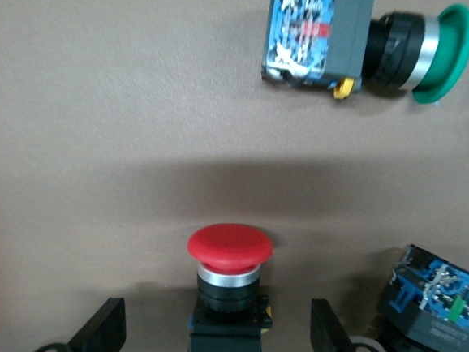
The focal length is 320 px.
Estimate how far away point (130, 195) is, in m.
0.16
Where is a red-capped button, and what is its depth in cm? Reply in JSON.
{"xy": [230, 248], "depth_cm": 14.3}
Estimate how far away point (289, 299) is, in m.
0.17
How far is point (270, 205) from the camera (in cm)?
16.3
